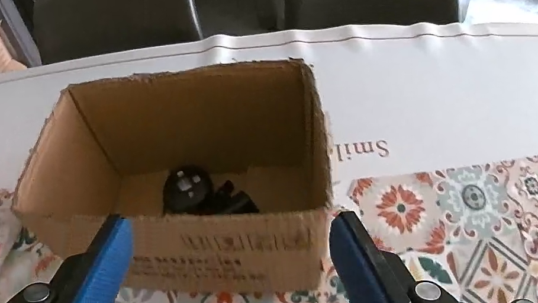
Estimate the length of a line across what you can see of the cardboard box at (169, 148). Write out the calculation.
Actual span ≈ 19.3 cm
Endpoints: (167, 73), (175, 289)
Span in pixels = √((175 - 167)² + (289 - 73)²) = 216 px
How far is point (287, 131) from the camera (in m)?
0.36
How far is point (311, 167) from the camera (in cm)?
33.9
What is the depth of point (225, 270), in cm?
26.5
